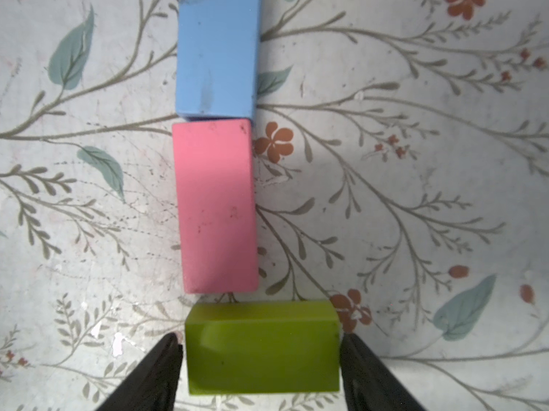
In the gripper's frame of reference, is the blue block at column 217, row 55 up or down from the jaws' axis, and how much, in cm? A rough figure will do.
9 centimeters up
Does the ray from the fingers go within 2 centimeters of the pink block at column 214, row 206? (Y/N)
N
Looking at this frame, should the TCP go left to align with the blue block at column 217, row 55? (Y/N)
Y
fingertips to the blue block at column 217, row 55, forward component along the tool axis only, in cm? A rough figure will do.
4 centimeters
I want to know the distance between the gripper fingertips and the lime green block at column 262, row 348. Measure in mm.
2 millimeters
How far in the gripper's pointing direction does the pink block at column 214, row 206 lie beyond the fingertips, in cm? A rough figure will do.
2 centimeters
